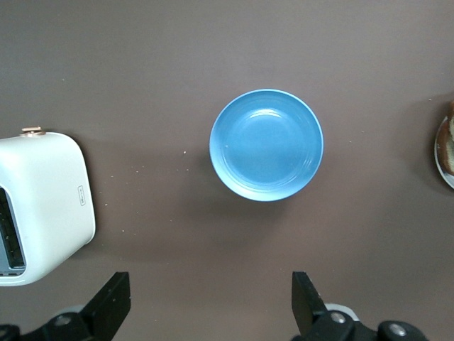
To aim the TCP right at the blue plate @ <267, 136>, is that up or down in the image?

Up.

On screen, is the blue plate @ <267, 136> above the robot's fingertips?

Yes.

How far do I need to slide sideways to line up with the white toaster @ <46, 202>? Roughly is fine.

Just about 27 centimeters left.

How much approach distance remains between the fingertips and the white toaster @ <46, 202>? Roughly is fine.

It's 26 centimeters.

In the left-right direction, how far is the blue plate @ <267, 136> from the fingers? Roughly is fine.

Roughly 8 centimeters right.

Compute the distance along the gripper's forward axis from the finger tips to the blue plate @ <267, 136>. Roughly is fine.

Estimated 34 centimeters.

